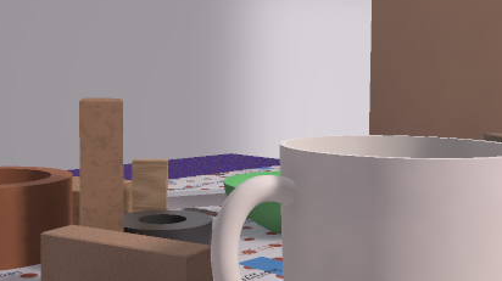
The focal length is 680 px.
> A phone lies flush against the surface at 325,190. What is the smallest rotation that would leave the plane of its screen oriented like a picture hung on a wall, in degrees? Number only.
2
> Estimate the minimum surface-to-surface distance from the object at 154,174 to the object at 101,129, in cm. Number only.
7.7
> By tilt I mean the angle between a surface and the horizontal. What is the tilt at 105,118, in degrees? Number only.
90
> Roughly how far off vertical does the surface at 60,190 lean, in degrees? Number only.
0
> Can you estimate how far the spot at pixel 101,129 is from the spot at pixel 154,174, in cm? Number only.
12.3
